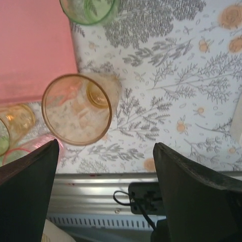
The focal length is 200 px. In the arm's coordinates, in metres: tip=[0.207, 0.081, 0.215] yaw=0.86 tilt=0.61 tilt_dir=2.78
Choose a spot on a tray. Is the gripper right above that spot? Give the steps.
Tray: at (1, 45)
Going straight down, the gripper lands at: (135, 97)
Offset right in the picture ≈ -0.248 m
Offset up in the picture ≈ 0.086 m
Picture right, in the arm's axes = (cos(yaw), sin(yaw)) = (cos(0.86), sin(0.86)) = (0.652, 0.758)
Picture up, in the arm's axes = (-sin(yaw), cos(yaw)) = (-0.758, 0.652)
Move = offset right * picture right + offset up * picture up = -0.248 * (0.652, 0.758) + 0.086 * (-0.758, 0.652) = (-0.227, -0.132) m
Goal = tip + move = (0.207, 0.081) + (-0.227, -0.132) = (-0.020, -0.051) m
Distance to move = sqrt((-0.227)^2 + (-0.132)^2) = 0.263 m
Lined up (within 0.02 m)? 0.263 >= 0.02, so no
